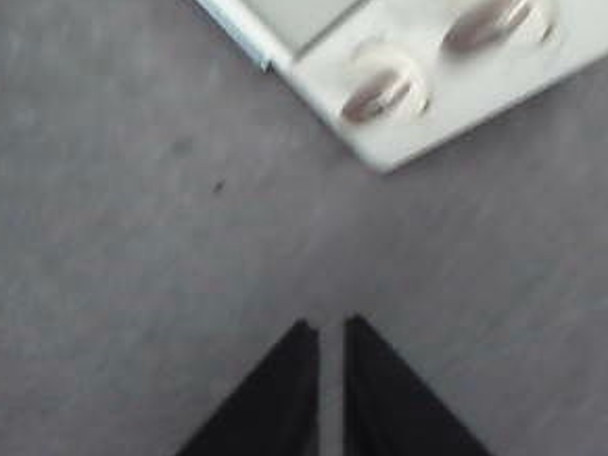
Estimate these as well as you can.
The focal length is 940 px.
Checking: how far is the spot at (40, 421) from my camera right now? Depth: 36.0 centimeters.
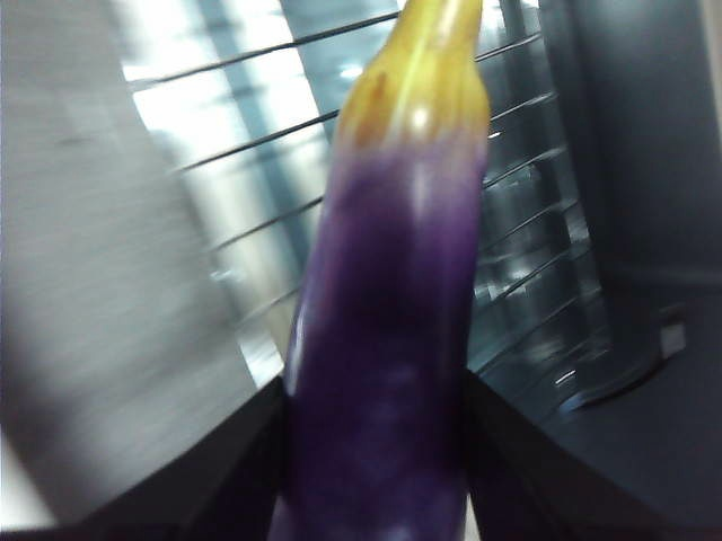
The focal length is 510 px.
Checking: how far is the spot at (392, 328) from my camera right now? Depth: 9.3 centimeters.
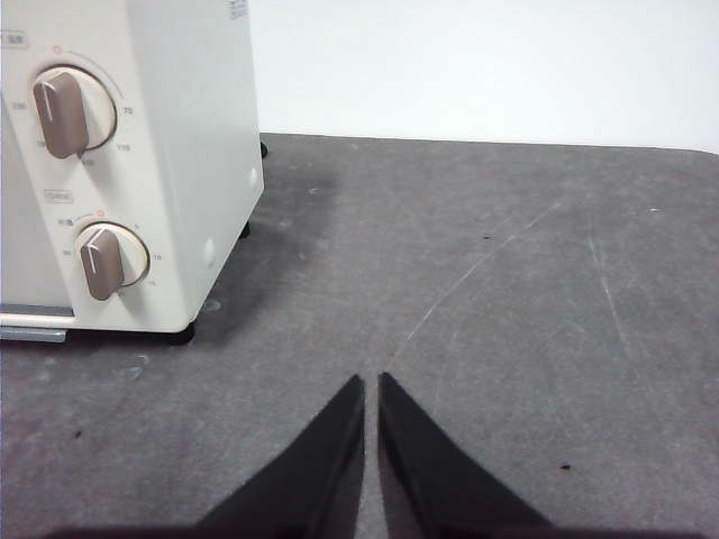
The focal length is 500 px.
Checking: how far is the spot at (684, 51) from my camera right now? Depth: 60.9 centimeters.
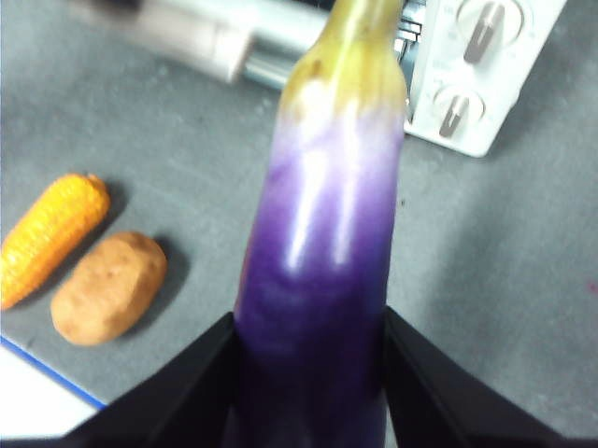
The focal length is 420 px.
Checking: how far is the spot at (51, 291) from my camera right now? Depth: 36.8 centimeters.
